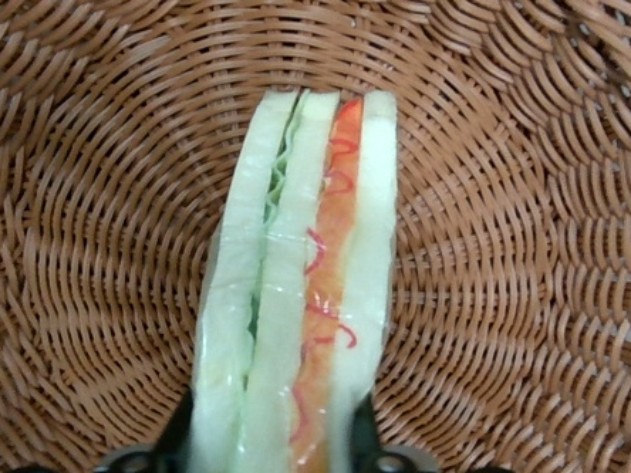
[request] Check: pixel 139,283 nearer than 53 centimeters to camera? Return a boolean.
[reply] True
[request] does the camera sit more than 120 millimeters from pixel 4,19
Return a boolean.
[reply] True
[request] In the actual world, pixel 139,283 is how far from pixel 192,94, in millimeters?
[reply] 79 millimeters
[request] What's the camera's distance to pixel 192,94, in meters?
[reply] 0.207 meters
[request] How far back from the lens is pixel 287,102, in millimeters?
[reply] 181 millimeters
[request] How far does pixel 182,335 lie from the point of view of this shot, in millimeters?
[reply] 228 millimeters
